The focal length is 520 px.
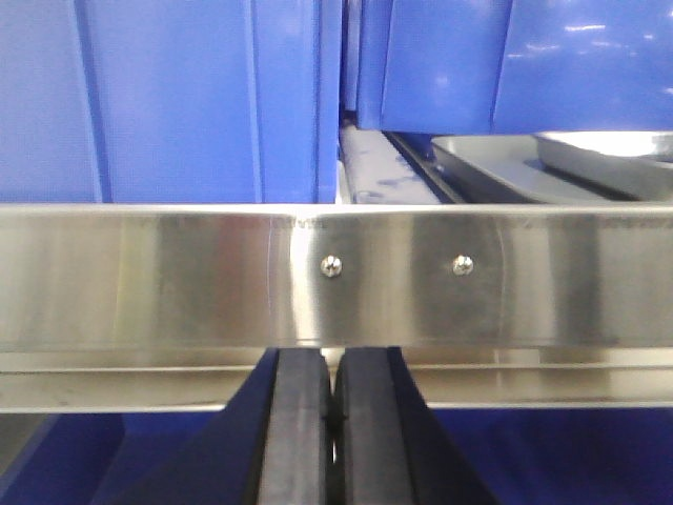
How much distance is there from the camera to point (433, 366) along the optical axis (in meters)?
0.24

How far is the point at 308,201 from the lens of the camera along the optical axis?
0.831ft

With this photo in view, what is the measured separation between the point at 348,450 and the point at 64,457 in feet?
2.48

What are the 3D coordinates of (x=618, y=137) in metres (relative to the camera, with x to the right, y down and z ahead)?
(0.236, -0.074, 0.418)

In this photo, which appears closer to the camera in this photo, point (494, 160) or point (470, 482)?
point (470, 482)

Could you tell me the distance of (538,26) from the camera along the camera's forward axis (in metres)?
0.44

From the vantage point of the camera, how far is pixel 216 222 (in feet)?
0.70

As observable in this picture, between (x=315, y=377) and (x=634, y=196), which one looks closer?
(x=315, y=377)

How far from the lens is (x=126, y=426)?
0.87 m

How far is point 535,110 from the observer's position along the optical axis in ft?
1.52

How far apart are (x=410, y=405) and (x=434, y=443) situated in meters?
0.01

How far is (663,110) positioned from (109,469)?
87.4cm

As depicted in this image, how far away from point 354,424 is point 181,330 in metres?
0.15

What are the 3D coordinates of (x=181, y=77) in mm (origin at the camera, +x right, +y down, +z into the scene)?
(-62, -66, 225)

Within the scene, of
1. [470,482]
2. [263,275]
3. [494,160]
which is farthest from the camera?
[494,160]

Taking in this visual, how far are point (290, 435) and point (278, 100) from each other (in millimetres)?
176

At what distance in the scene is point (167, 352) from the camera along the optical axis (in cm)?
22.4

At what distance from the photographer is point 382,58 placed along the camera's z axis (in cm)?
45.7

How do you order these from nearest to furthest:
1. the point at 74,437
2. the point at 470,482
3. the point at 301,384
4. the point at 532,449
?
1. the point at 470,482
2. the point at 301,384
3. the point at 74,437
4. the point at 532,449

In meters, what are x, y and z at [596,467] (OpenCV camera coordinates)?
(0.435, 0.380, 0.833)

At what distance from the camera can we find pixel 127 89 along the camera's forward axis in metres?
0.23

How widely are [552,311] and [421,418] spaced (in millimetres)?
158

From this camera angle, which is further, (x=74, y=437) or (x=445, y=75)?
(x=74, y=437)
